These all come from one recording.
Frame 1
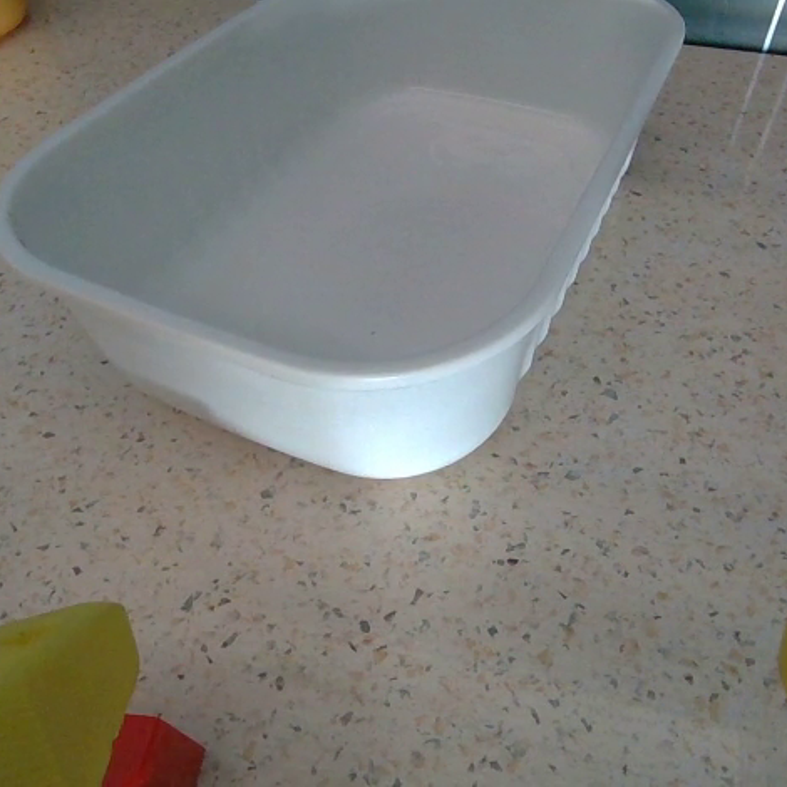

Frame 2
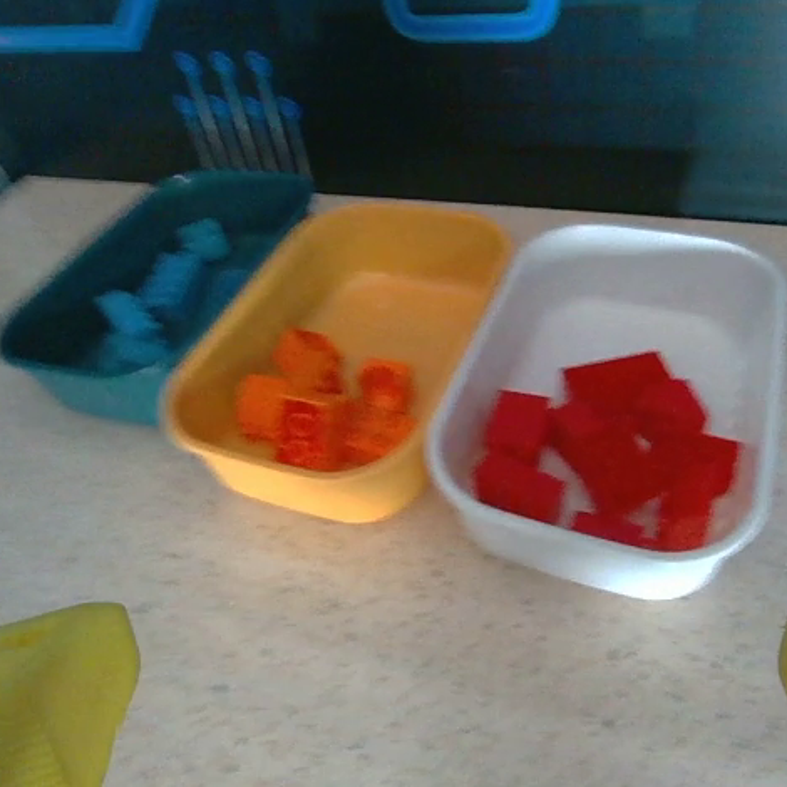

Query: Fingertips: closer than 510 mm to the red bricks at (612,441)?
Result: yes
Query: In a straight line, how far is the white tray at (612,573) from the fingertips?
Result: 231 mm
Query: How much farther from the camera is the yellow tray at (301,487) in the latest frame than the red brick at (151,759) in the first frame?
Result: 216 mm
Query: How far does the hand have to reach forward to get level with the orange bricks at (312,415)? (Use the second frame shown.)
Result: 260 mm
